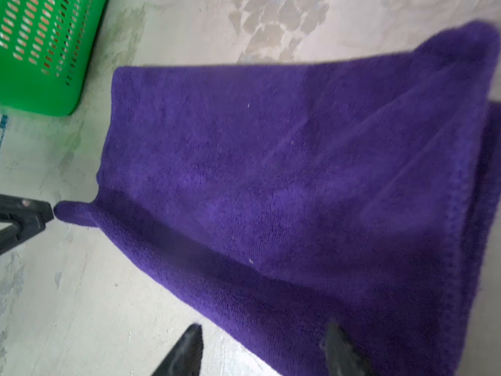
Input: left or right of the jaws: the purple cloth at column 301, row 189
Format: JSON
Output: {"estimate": "right"}
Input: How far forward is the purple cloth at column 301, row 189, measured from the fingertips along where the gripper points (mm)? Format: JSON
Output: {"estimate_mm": 50}
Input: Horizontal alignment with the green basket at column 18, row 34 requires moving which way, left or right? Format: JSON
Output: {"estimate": "left"}
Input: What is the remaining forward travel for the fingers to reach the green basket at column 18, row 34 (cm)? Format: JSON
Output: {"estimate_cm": 23.4}
